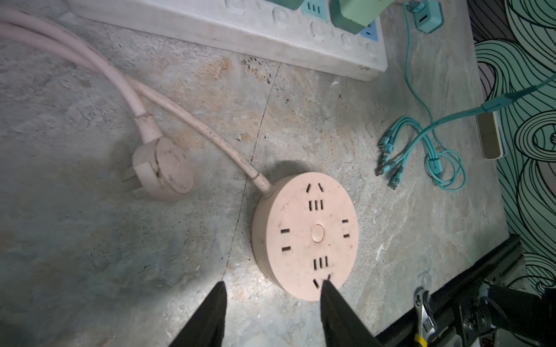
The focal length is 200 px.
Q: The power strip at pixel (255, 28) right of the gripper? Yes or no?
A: No
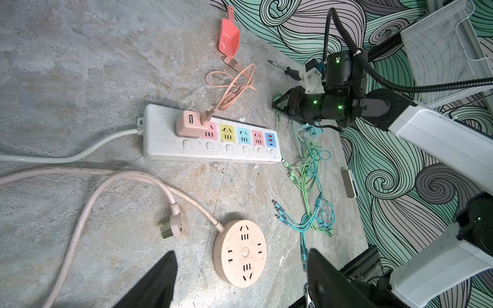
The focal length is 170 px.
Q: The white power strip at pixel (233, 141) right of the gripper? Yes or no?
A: No
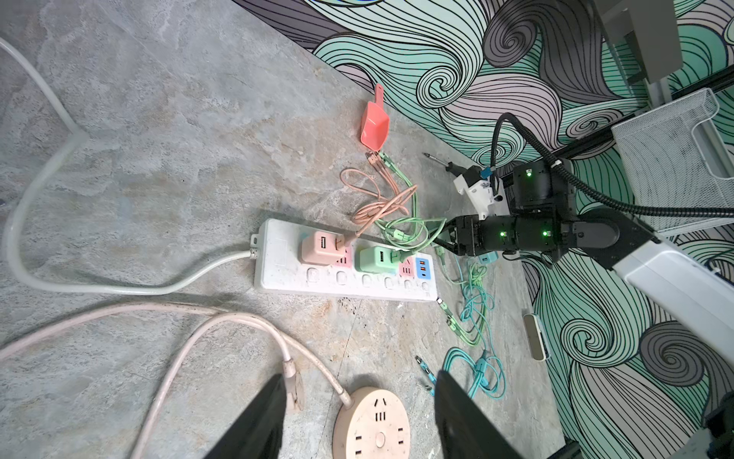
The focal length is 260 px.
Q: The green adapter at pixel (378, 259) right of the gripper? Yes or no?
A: Yes
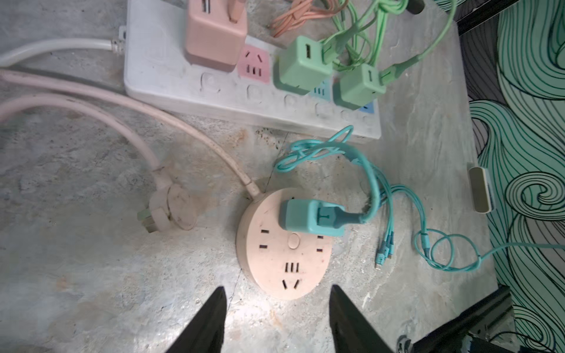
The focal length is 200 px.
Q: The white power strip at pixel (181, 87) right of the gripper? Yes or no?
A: No
